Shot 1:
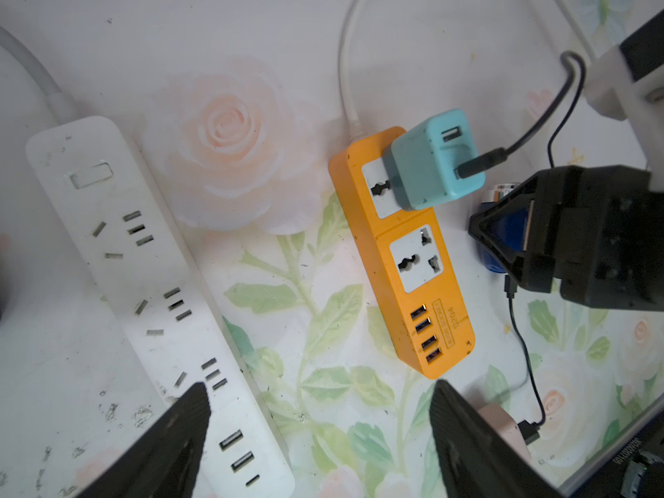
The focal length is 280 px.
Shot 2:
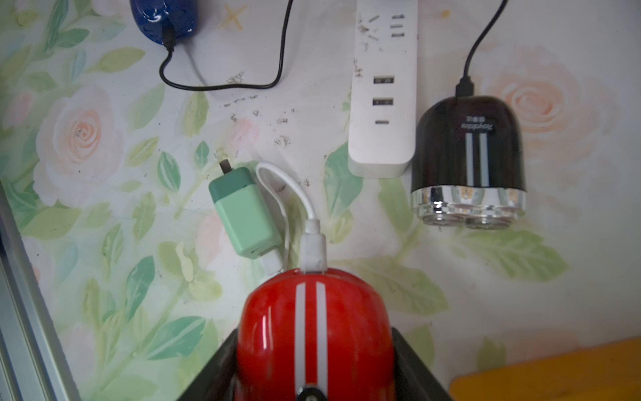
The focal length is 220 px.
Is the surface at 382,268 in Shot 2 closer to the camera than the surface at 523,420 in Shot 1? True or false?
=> True.
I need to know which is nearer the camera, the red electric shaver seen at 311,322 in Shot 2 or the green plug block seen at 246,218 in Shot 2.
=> The red electric shaver.
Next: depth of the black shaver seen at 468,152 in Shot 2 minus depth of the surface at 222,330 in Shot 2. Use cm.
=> About -4.3 cm.
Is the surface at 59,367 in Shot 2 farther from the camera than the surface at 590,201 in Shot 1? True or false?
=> True.
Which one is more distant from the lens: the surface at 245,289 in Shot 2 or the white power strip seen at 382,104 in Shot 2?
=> The surface at 245,289 in Shot 2.
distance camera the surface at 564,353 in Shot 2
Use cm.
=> About 12.6 cm.
